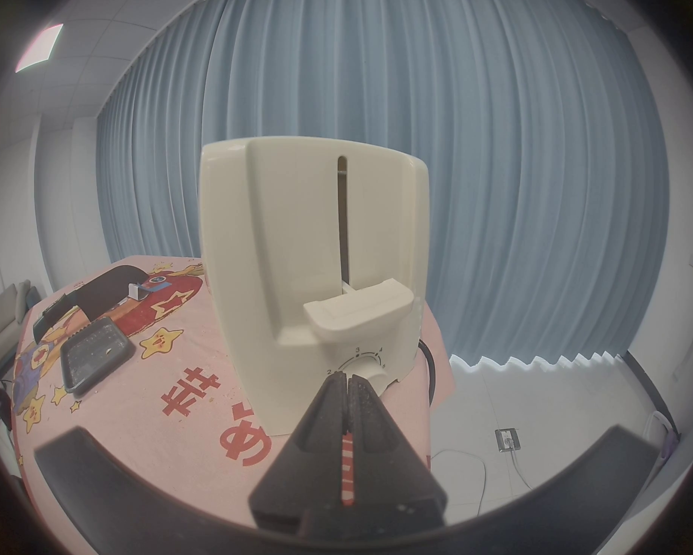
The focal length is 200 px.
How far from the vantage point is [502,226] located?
685mm

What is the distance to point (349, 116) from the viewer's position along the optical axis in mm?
664

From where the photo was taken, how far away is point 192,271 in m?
0.39

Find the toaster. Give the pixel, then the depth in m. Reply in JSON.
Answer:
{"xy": [290, 236], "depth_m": 0.069}

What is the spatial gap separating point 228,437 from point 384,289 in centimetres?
14.1

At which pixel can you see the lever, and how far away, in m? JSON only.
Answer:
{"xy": [360, 307], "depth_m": 0.080}

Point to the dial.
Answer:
(369, 367)

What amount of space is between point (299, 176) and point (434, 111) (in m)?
0.88

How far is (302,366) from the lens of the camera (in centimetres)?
8.6

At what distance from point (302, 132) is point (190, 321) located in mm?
867

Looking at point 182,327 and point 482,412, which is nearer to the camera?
point 182,327

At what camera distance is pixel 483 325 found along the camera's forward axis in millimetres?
882

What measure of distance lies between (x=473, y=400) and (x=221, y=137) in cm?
192.8

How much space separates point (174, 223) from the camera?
1.13 m

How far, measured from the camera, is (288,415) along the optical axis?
0.10m

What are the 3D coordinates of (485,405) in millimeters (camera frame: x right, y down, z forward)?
(691, 637, 733)

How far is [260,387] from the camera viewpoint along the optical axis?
0.275ft

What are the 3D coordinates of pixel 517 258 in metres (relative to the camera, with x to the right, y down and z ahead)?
(0.777, -0.088, 0.707)

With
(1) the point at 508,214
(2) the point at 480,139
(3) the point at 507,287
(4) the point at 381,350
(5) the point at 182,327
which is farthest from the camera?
(3) the point at 507,287

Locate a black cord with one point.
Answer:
(432, 375)

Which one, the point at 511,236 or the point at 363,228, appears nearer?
the point at 363,228
